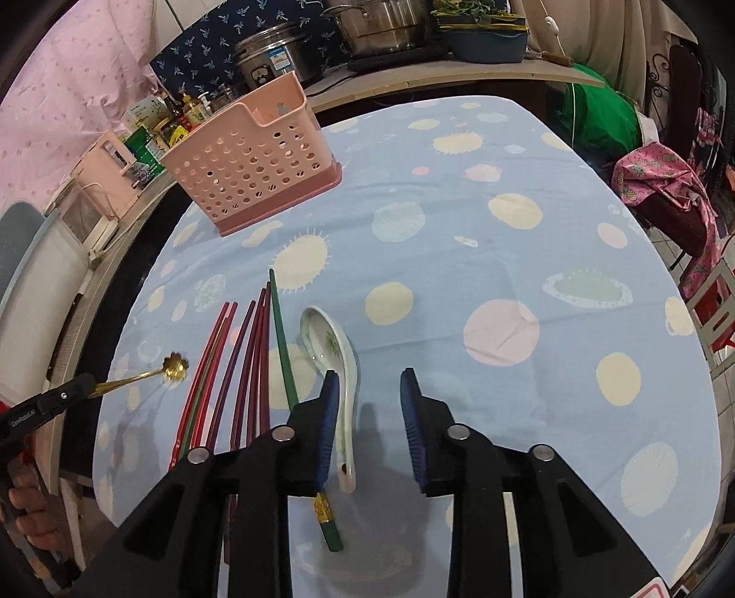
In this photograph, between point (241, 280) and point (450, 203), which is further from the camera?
point (241, 280)

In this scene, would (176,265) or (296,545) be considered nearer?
(296,545)

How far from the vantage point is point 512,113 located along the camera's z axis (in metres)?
0.316

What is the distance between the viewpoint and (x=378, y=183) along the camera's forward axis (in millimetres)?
285

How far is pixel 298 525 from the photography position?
136 mm

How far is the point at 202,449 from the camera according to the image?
0.065 meters

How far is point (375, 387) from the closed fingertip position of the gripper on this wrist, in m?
0.044

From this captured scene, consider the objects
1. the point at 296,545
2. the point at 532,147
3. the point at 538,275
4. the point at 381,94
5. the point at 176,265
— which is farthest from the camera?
the point at 381,94

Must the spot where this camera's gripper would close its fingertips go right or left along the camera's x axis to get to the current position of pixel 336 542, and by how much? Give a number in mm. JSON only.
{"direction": "left", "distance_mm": 20}

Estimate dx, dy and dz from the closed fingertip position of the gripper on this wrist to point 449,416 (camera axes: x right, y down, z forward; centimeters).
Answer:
(2.6, 0.0, -4.0)

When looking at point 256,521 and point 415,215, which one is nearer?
point 256,521

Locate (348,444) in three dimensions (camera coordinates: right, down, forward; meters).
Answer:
(-0.012, 0.079, 0.153)

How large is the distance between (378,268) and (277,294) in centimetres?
9.3

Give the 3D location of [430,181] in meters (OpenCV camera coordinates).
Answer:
(0.061, -0.128, 0.261)

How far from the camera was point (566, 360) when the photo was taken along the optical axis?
0.138m

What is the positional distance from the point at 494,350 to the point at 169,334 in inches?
13.07

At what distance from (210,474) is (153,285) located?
1.416 feet

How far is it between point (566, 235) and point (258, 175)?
0.314 meters

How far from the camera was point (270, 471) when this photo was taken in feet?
0.203

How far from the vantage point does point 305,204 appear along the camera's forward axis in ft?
0.992

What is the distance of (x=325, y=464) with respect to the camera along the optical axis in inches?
3.00

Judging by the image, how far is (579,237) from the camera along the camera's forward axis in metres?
0.177

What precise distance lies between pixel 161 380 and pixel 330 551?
0.808 ft

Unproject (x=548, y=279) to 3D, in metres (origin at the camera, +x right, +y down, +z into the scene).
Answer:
(0.123, -0.021, 0.169)

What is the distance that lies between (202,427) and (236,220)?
0.844 feet

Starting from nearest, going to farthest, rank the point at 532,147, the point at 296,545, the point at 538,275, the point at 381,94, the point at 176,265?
1. the point at 296,545
2. the point at 538,275
3. the point at 532,147
4. the point at 176,265
5. the point at 381,94

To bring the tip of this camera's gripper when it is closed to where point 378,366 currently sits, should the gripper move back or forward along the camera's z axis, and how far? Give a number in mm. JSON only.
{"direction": "forward", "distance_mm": 49}
